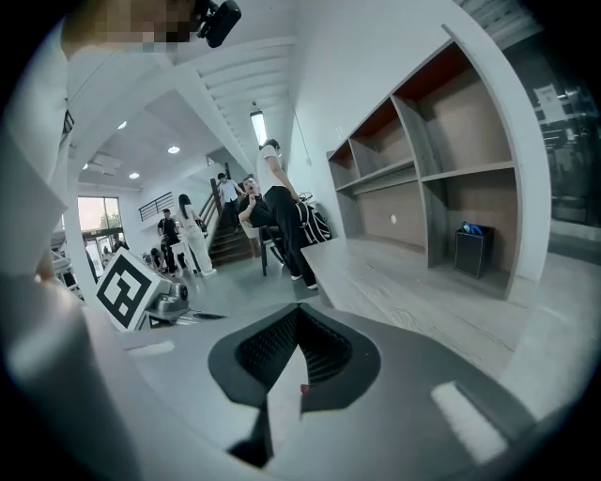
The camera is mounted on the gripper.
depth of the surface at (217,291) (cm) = 160.3
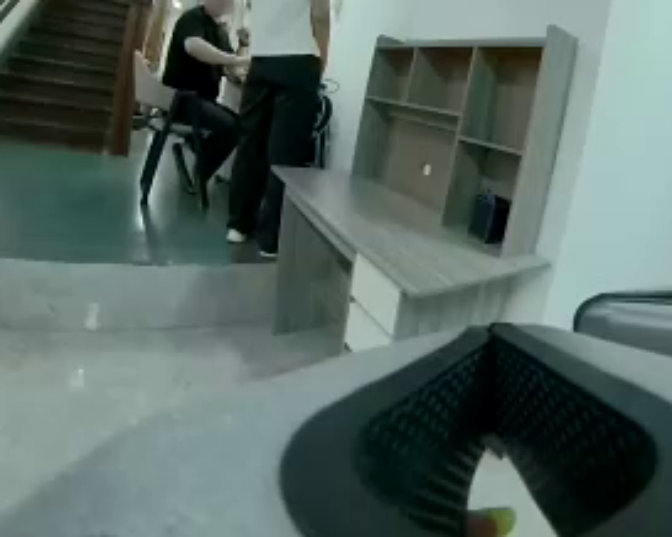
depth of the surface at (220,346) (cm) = 160.5
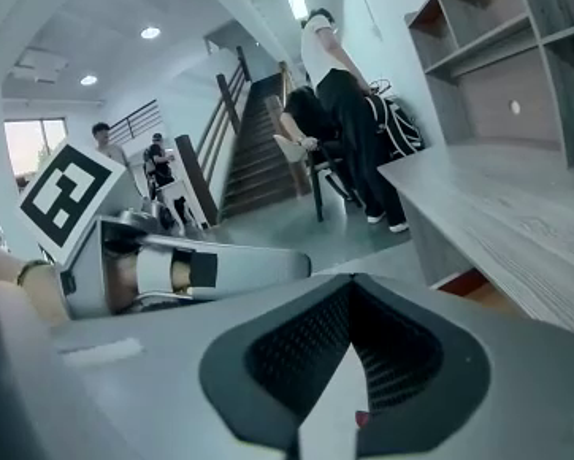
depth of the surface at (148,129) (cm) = 354.1
